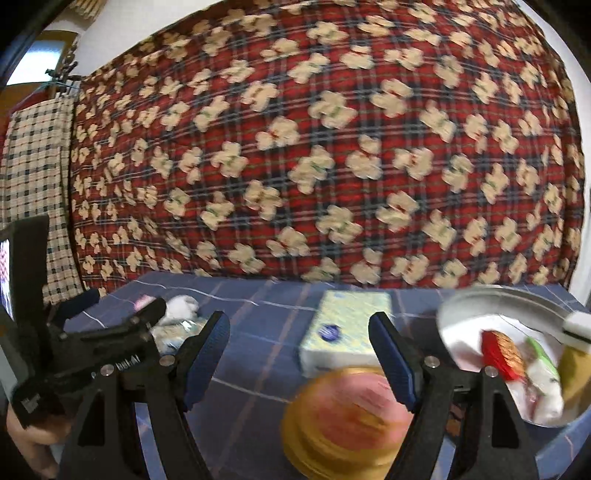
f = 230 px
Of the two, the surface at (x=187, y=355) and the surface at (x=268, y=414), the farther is the surface at (x=268, y=414).
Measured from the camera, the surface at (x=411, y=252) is three hundred ninety-seven millimetres away.
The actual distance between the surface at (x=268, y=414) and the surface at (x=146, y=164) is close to five hundred sixty-two millimetres.
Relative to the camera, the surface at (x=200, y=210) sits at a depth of four hundred thirty-eight millimetres.
